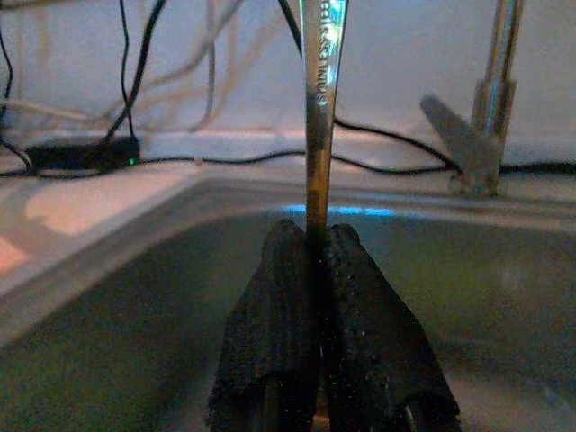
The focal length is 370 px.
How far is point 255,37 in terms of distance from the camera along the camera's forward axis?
372 millimetres

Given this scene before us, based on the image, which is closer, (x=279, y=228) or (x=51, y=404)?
(x=279, y=228)

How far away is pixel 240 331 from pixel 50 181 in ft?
1.526

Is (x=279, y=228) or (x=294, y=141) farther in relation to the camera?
(x=294, y=141)

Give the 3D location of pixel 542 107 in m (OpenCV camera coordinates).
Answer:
(0.226, -0.093, 0.316)

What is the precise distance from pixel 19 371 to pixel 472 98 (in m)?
0.390

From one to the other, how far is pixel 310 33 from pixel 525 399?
36.0 cm

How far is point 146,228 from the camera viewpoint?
0.295 meters

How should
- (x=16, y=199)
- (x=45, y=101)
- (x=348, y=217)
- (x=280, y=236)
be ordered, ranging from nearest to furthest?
(x=280, y=236) < (x=348, y=217) < (x=16, y=199) < (x=45, y=101)

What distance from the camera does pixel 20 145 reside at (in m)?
0.549

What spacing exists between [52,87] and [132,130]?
149 mm

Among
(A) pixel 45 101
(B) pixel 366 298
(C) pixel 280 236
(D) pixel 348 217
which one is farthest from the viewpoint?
(A) pixel 45 101

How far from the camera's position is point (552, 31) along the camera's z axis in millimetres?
290

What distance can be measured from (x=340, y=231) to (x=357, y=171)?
0.292m

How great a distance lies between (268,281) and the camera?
7.1cm

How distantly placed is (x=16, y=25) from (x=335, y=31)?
589 millimetres

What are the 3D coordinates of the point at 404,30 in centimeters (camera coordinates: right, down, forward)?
(10.6, -16.5, 32.3)

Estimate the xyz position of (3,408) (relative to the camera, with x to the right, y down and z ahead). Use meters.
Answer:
(-0.147, 0.101, 0.187)

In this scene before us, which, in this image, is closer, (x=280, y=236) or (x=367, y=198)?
(x=280, y=236)

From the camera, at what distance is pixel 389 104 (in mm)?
354

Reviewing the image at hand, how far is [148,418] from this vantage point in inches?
11.08

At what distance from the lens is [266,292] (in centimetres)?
6.8

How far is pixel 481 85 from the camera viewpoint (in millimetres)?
282
